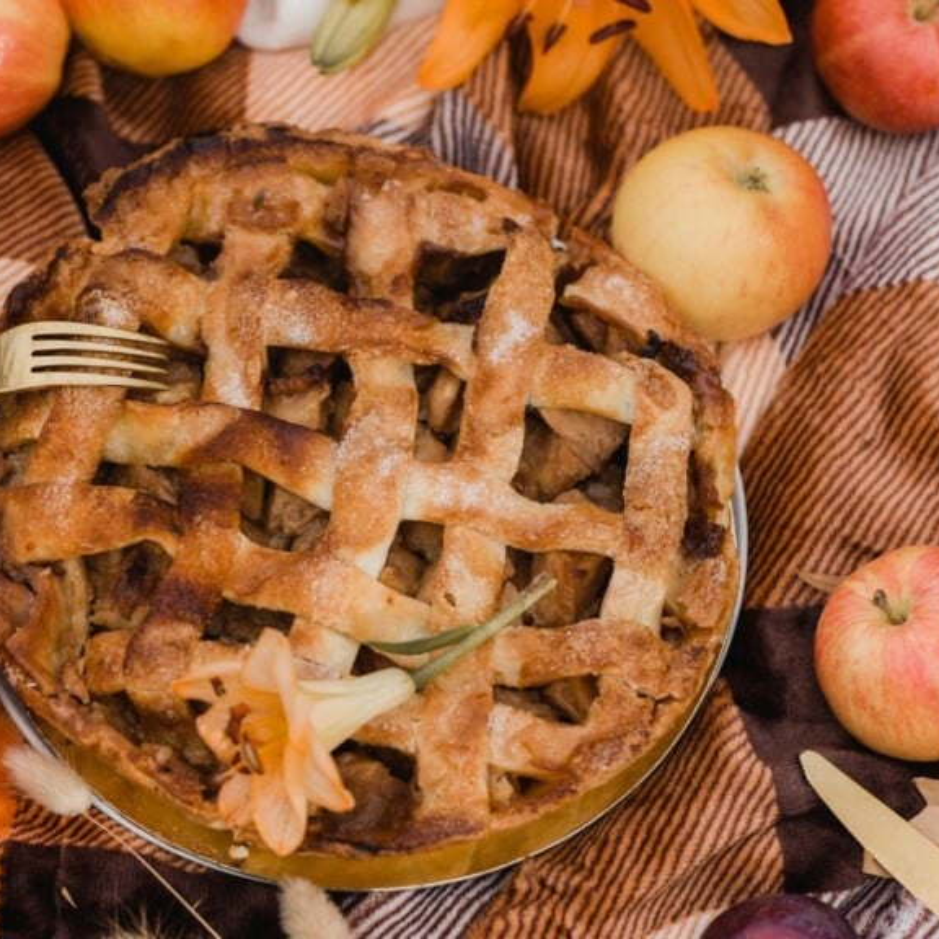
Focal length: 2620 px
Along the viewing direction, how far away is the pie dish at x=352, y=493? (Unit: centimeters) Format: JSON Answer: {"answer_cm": 83.2}
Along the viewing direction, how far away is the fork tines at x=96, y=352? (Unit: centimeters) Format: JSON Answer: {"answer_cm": 84.4}
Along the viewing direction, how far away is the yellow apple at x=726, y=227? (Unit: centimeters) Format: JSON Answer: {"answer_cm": 91.6}
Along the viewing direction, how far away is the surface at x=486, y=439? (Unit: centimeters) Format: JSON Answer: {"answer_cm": 84.6}
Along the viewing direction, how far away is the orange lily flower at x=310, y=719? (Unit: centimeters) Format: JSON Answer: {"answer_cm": 75.3}
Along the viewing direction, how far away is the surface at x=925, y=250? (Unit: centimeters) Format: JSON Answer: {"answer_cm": 97.2}
